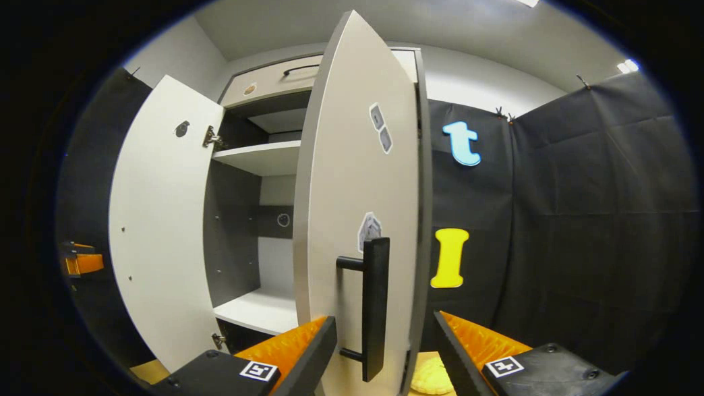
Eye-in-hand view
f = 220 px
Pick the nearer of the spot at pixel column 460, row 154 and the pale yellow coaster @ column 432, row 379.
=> pale yellow coaster @ column 432, row 379
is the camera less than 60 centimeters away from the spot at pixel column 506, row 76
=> no
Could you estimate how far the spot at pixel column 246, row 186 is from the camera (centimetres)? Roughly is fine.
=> 62
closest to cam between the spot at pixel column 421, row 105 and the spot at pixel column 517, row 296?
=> spot at pixel column 421, row 105
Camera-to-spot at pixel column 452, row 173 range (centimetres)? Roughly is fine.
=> 102
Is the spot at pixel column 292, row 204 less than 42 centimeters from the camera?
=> no
